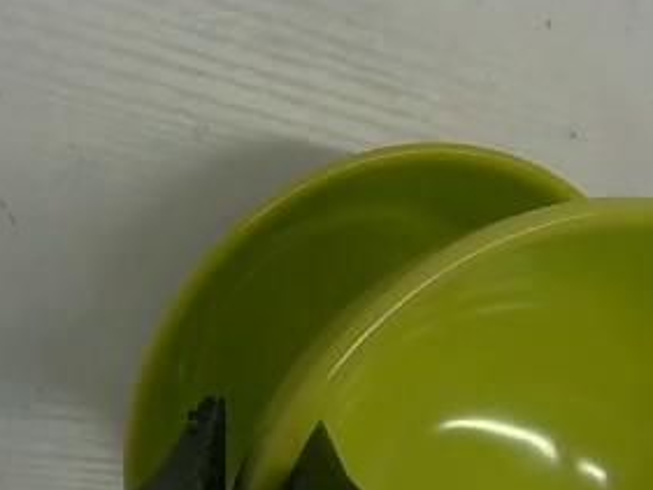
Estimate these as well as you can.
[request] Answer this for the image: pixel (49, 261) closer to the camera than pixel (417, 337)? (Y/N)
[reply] N
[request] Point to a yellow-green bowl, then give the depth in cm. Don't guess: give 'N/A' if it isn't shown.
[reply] (640, 426), 16.4 cm
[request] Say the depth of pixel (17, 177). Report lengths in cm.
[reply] Roughly 18.9 cm
